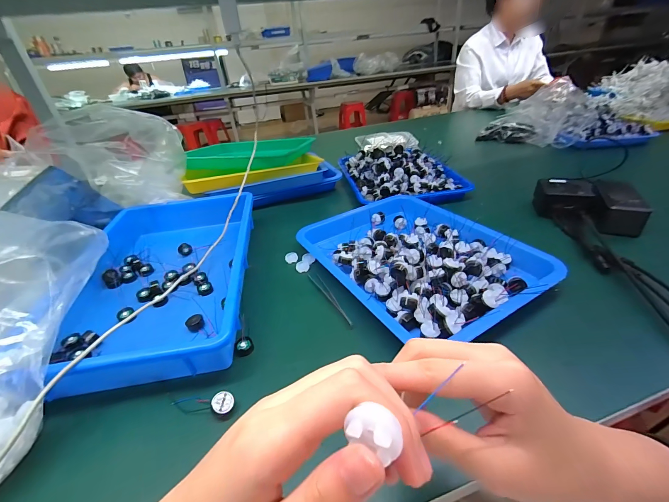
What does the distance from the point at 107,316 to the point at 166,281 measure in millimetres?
87

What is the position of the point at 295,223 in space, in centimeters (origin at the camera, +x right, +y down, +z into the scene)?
(-8.8, -6.1, 66.9)

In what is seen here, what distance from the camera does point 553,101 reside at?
919 millimetres

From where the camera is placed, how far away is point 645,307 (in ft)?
1.217

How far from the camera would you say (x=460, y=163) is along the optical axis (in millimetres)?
1226

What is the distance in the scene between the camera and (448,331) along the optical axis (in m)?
0.340

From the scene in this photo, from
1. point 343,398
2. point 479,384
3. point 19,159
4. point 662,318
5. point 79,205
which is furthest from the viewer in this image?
point 19,159

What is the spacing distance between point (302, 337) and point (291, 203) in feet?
1.517

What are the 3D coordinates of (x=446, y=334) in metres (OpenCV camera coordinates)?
(0.122, 0.091, 0.341)

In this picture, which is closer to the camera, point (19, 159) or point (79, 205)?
point (79, 205)

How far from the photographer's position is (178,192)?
620 millimetres

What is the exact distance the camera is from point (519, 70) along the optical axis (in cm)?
151.9

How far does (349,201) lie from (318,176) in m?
0.096

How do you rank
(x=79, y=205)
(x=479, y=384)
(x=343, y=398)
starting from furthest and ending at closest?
(x=79, y=205) > (x=479, y=384) > (x=343, y=398)

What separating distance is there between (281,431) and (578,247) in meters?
0.553

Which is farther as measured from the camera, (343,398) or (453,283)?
(453,283)

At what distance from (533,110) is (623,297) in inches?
34.18

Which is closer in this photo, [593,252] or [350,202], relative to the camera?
[593,252]

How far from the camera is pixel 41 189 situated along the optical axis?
47.0cm

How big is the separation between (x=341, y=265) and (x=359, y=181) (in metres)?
0.291

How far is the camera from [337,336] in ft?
1.225

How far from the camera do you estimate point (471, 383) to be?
0.152m

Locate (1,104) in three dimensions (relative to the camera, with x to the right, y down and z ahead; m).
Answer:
(-1.249, -0.547, 1.121)
